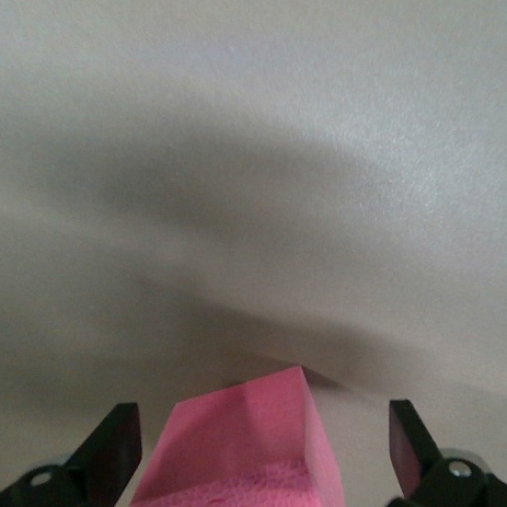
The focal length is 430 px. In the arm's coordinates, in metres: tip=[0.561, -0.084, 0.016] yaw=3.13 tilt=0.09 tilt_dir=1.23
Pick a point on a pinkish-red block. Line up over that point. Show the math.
Pinkish-red block: at (248, 452)
Going straight down, the gripper lands at: (266, 406)
Offset right in the picture: about -0.003 m
Offset up in the picture: about 0.005 m (measured parallel to the ground, though from here the point appears below the landing spot)
Picture right, in the arm's axes = (cos(yaw), sin(yaw)) = (cos(3.13), sin(3.13)) = (-1.000, 0.012)
Picture up, in the arm's axes = (-sin(yaw), cos(yaw)) = (-0.012, -1.000)
Move = offset right * picture right + offset up * picture up = -0.003 * (-1.000, 0.012) + 0.005 * (-0.012, -1.000) = (0.003, -0.005) m
Goal = tip + move = (0.561, -0.084) + (0.003, -0.005) = (0.564, -0.089) m
Distance to move = sqrt(0.003^2 + (-0.005)^2) = 0.006 m
Lined up before moving (within 0.02 m)? 0.006 < 0.02, so yes
